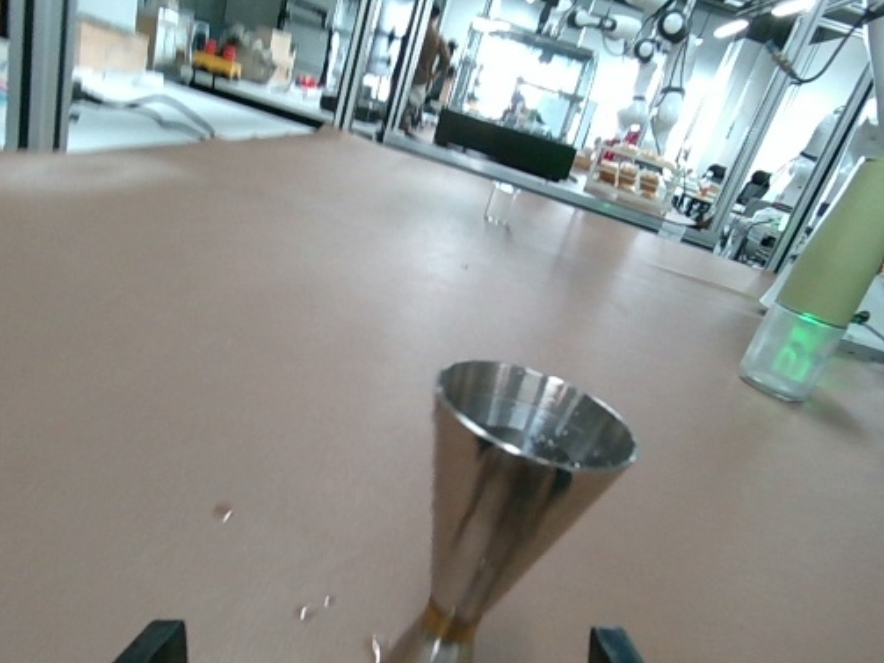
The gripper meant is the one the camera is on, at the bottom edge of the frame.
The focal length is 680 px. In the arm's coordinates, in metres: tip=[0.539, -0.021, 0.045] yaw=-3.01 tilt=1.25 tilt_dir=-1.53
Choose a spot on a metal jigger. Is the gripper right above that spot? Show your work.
Metal jigger: at (517, 477)
Going straight down, the gripper lands at: (387, 659)
Error right in the image: about 0.013 m
Error up in the image: about -0.007 m, after correcting for the viewing angle (in raw pixels, the point is above the landing spot)
Image right, in the arm's axes = (cos(yaw), sin(yaw)) = (cos(-3.01), sin(-3.01)) = (-0.991, -0.131)
Image up, in the arm's axes = (-sin(yaw), cos(yaw)) = (0.131, -0.991)
Move = error right * image right + error up * image up = 0.013 * (-0.991, -0.131) + (-0.007) * (0.131, -0.991) = (-0.014, 0.005) m
Goal = tip + move = (0.539, -0.021) + (-0.014, 0.005) = (0.525, -0.016) m
Length of the move = sqrt((-0.014)^2 + 0.005^2) = 0.015 m
Lined up (within 0.02 m)? 0.015 < 0.02, so yes
